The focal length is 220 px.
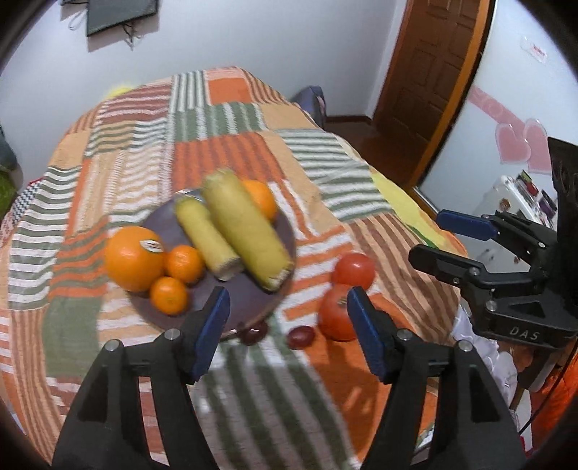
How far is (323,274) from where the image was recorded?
23.3cm

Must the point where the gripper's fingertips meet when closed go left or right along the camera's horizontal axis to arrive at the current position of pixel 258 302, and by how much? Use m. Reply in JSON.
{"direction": "left", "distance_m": 0.028}

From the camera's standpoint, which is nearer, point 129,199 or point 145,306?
point 145,306

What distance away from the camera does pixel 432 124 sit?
1.420 meters

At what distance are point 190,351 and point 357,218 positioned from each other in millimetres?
269

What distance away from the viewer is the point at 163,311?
16.3 cm

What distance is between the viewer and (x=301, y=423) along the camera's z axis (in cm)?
11.8

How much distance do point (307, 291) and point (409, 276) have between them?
0.458 ft

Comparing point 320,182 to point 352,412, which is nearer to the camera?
point 352,412

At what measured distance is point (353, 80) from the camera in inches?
61.82

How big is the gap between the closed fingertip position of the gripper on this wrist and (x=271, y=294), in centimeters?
6.8

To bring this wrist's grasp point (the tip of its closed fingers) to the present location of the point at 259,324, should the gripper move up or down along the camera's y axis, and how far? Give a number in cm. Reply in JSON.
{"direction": "down", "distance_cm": 4.3}

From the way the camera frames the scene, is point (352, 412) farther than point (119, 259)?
No

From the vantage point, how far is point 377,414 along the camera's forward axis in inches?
4.97

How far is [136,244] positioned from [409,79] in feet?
7.136

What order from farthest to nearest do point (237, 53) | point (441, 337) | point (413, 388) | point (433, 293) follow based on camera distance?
point (237, 53) → point (433, 293) → point (441, 337) → point (413, 388)

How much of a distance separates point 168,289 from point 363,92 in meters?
2.264

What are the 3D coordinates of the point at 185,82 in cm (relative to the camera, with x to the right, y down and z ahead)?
(-30.5, -43.9, 48.6)

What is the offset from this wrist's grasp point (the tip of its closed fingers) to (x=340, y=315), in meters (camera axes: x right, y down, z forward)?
(0.041, 0.032, 0.038)

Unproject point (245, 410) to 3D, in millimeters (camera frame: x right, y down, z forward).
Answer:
(-33, 133, 125)

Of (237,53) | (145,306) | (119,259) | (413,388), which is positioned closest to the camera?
(413,388)

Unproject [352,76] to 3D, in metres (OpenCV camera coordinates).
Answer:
(0.545, -1.367, 1.539)

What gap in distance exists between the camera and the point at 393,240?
0.900 feet

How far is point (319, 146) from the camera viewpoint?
0.407m

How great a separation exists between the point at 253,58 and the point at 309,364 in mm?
1539

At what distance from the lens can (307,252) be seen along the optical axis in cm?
24.7

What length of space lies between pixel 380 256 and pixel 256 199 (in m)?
0.164
